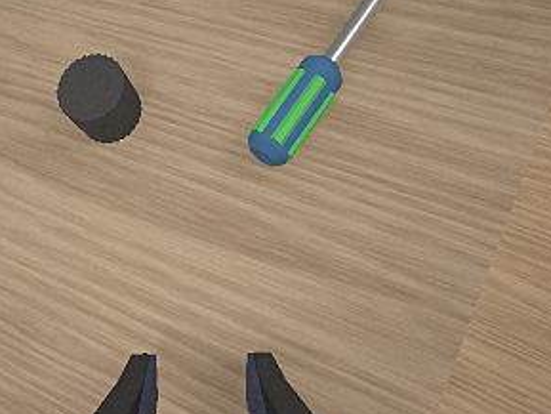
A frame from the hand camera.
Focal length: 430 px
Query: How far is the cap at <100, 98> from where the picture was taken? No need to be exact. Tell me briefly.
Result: The depth at the cap at <100, 98> is 170 millimetres.
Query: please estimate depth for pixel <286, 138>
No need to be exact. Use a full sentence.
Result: The estimated depth of pixel <286, 138> from the camera is 167 millimetres.
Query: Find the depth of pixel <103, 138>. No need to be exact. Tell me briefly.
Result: Looking through the camera, pixel <103, 138> is about 183 millimetres away.
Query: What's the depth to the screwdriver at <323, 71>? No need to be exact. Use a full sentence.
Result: The screwdriver at <323, 71> lies at roughly 172 millimetres from the camera.
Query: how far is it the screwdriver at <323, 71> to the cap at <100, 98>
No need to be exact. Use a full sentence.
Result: The straight-line distance between the screwdriver at <323, 71> and the cap at <100, 98> is 87 millimetres.
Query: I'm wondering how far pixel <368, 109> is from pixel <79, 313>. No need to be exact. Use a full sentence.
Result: A string stretched from pixel <79, 313> to pixel <368, 109> would measure 145 millimetres.
